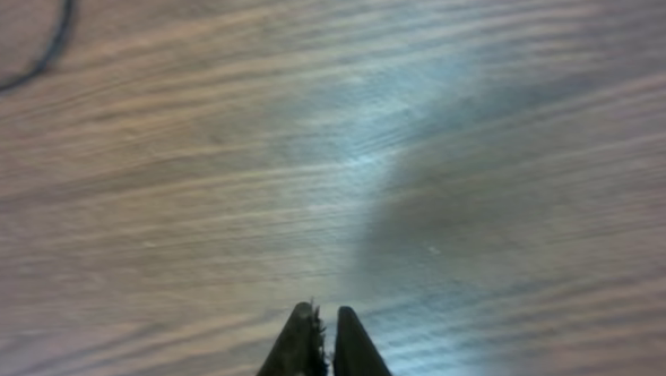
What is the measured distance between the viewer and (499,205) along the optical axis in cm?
17.2

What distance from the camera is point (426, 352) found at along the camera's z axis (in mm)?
185

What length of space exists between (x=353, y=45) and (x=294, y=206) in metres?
0.085

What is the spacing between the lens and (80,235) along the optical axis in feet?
0.723

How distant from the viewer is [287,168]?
7.52 inches

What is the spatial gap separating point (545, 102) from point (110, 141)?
0.229m

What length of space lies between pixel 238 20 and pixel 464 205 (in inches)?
5.79

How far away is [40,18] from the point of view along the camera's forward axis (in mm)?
212

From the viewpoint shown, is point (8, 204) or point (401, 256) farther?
point (8, 204)

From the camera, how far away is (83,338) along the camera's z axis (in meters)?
0.228

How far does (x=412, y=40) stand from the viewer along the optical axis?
0.173 metres

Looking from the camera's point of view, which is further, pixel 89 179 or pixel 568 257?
pixel 89 179

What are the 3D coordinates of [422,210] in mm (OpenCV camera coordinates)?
(44, 11, 179)

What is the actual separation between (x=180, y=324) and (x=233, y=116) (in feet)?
0.408

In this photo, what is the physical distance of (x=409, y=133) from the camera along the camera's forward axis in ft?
0.582

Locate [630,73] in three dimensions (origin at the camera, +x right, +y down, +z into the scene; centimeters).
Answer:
(12.8, -4.9, 15.7)
